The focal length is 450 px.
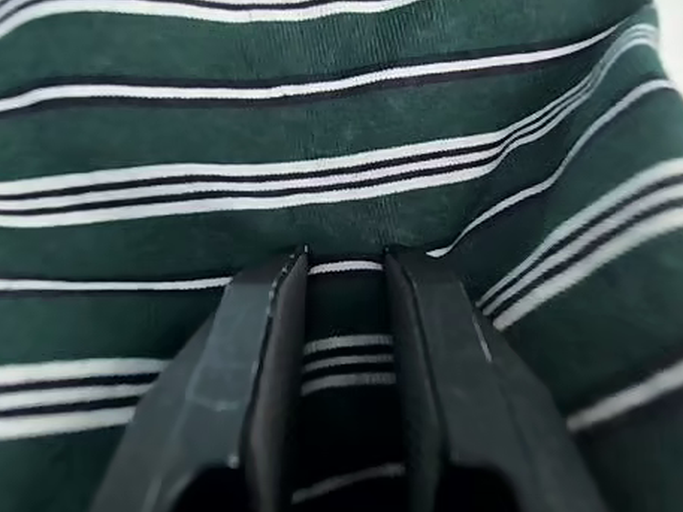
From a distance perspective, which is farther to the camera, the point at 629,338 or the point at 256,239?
the point at 256,239

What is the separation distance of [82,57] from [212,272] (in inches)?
2.28

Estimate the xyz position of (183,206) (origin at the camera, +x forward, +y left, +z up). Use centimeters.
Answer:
(9.6, 3.4, 1.1)

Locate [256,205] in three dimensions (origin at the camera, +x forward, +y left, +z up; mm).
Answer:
(98, 19, 11)

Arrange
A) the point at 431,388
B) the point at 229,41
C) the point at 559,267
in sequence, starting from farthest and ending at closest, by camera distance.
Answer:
the point at 229,41 > the point at 559,267 > the point at 431,388

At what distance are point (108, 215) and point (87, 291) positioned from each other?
17mm

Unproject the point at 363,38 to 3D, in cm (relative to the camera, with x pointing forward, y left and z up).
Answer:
(10.9, -0.5, 5.3)

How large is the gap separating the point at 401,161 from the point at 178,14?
63 millimetres

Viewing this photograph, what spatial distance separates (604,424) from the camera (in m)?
0.07

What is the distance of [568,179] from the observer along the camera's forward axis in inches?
3.47

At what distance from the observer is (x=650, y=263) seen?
71 mm

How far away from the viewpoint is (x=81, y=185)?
3.73 inches

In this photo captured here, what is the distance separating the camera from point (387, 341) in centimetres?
9.1

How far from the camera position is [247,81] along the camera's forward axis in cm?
10.6

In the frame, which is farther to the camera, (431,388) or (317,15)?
(317,15)

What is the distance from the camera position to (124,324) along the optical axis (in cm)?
8.5

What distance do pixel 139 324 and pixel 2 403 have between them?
0.078 ft

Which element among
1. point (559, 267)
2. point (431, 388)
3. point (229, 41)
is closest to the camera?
point (431, 388)

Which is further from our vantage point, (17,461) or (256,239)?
(256,239)

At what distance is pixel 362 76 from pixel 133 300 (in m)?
0.07

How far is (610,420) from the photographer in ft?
0.22

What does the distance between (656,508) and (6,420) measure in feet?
0.32

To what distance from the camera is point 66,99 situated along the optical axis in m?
0.10
